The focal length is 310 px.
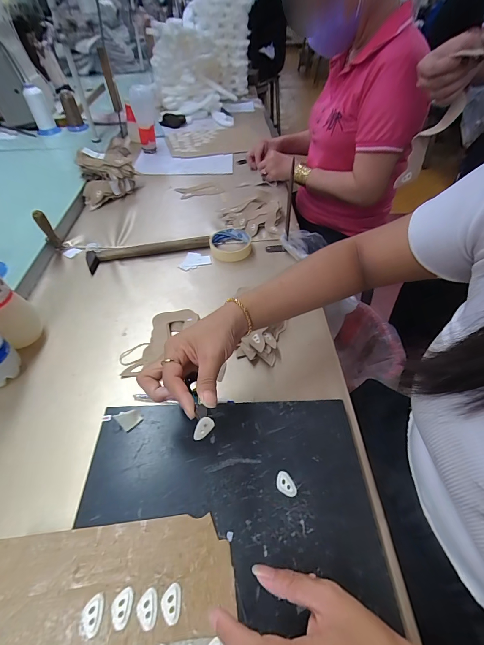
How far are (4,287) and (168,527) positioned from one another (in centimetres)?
38.1

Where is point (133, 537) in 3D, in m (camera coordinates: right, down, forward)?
(-0.104, 0.206, 0.295)

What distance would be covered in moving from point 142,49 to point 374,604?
8.327 ft

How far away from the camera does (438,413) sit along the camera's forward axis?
25.0 cm

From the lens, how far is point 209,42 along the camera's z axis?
1199 millimetres

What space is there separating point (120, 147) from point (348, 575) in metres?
0.94

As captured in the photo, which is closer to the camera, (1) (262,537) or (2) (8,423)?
(1) (262,537)

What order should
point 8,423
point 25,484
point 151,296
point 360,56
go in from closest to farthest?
point 25,484, point 8,423, point 151,296, point 360,56

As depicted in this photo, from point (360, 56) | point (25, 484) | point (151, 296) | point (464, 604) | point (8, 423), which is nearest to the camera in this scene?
point (464, 604)

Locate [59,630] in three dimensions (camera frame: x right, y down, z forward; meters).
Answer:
(-0.148, 0.250, 0.250)

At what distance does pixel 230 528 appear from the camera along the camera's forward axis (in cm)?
30.7

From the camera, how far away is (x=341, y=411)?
38.6cm

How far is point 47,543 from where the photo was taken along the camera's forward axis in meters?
0.29

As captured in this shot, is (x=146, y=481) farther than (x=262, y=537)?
Yes

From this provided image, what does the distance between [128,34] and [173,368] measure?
2573 millimetres

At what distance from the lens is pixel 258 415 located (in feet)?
1.26

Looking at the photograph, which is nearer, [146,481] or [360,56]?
[146,481]

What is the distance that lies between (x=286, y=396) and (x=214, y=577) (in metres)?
0.21

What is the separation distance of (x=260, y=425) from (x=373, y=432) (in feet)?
0.51

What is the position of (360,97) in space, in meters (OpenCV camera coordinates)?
(0.253, -0.480, 0.659)

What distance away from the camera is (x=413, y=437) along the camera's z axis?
0.34 meters

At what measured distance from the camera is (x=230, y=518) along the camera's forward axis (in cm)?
31.2

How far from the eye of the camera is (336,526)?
12.14 inches
